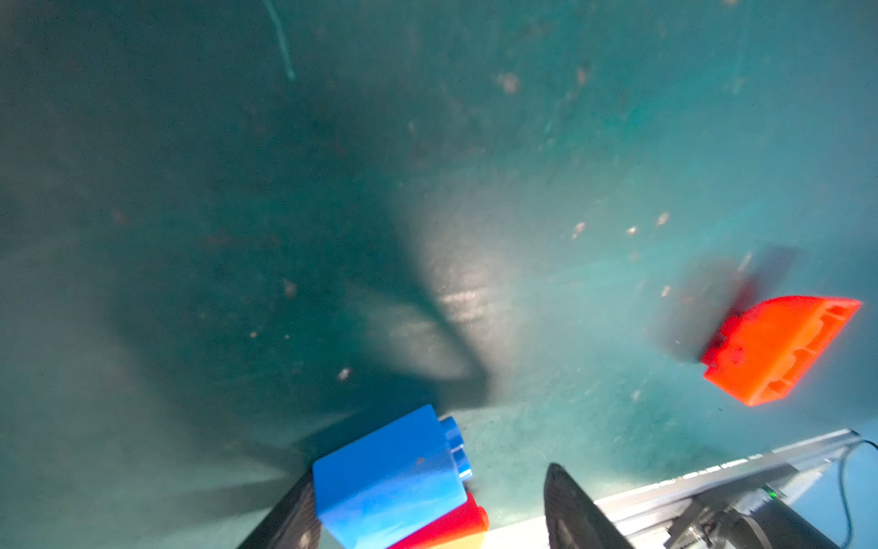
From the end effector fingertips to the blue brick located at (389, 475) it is 17 millimeters.
